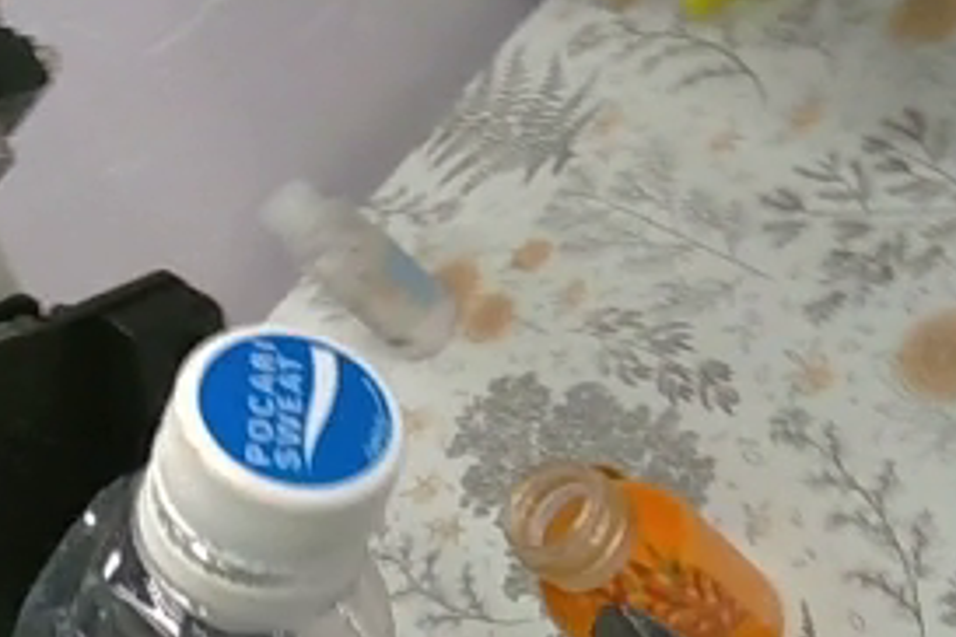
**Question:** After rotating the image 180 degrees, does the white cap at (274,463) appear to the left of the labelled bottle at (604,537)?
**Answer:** no

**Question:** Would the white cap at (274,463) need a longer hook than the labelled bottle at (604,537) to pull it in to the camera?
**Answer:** no

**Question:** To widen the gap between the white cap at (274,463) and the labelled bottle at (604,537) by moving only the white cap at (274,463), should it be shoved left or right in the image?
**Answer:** left

